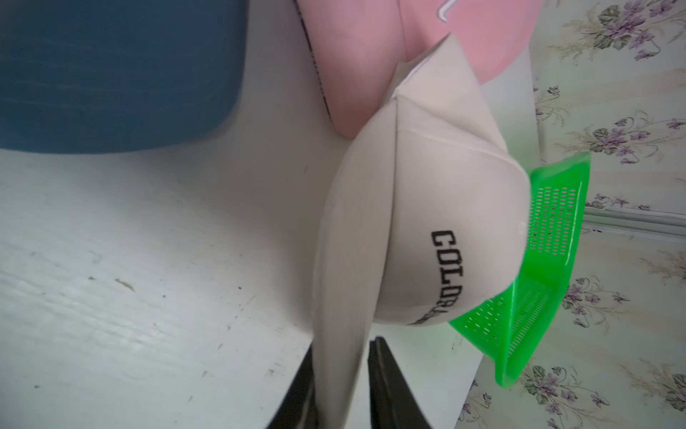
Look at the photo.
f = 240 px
The green basket near (506, 325) is positioned to the gripper's right.
Aligning the TCP with the pink cap near (365, 36) requires a shift to the right.
The blue cap near (120, 75) appears at a camera distance of 3.7 inches.
The lateral move that lines the hand up with the blue cap near (120, 75) is 3.5 inches left.
The axial distance from the jaws to the pink cap near (365, 36) is 4.9 inches.
